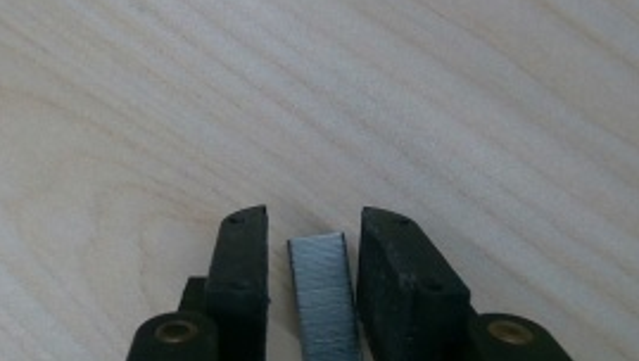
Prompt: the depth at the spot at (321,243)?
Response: 9.3 centimeters.

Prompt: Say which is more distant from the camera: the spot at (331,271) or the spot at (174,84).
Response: The spot at (174,84).

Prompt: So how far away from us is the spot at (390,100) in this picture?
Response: 12.9 centimeters.

